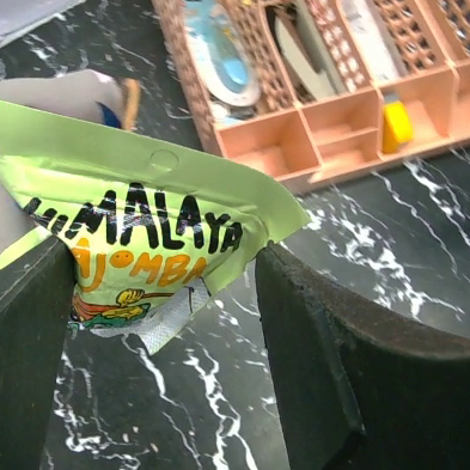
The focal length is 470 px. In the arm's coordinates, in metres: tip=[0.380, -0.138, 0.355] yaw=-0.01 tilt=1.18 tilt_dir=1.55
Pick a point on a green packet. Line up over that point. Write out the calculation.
Green packet: at (142, 194)
Going straight down, the gripper lands at: (163, 245)
Error right in the picture ≈ -0.006 m
Error up in the picture ≈ 0.010 m
Picture right, in the arm's axes = (cos(yaw), sin(yaw)) = (cos(-0.01), sin(-0.01)) = (1.000, -0.010)
Picture up, in the arm's axes = (-sin(yaw), cos(yaw)) = (0.010, 1.000)
Move = error right × picture right + error up × picture up = -0.006 × (1.000, -0.010) + 0.010 × (0.010, 1.000) = (-0.006, 0.010) m
Goal = tip + move = (0.380, -0.138) + (-0.006, 0.010) = (0.374, -0.128) m
Distance to move = √((-0.006)² + 0.010²) = 0.012 m
Lined up before moving (within 0.02 m)? 0.012 < 0.02, so yes
